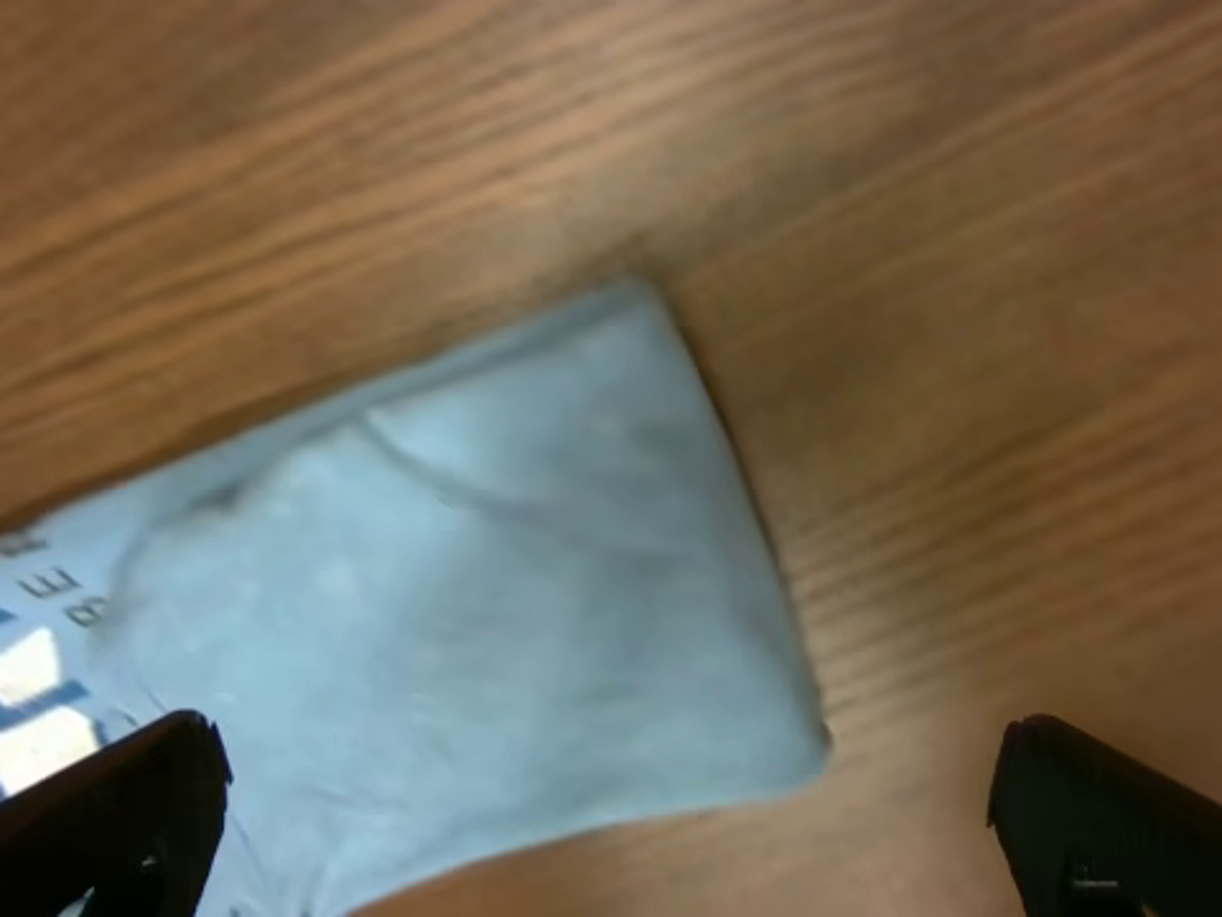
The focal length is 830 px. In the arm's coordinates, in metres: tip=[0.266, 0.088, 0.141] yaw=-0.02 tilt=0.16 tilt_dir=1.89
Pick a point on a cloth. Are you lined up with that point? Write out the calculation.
Cloth: at (444, 584)
Spot straight below the gripper: (636, 454)
Offset right in the image ≈ -0.049 m
Offset up in the image ≈ -0.033 m
Image right, in the arm's axes = (cos(yaw), sin(yaw)) = (cos(-0.02), sin(-0.02)) = (1.000, -0.020)
Image up, in the arm's axes = (-sin(yaw), cos(yaw)) = (0.020, 1.000)
Move = offset right * image right + offset up * image up = -0.049 * (1.000, -0.020) + (-0.033) * (0.020, 1.000) = (-0.050, -0.032) m
Target = tip + move = (0.266, 0.088) + (-0.050, -0.032) = (0.216, 0.056) m
Distance to move = sqrt((-0.050)^2 + (-0.032)^2) = 0.059 m
Lined up (within 0.02 m)? 0.059 >= 0.02, so no
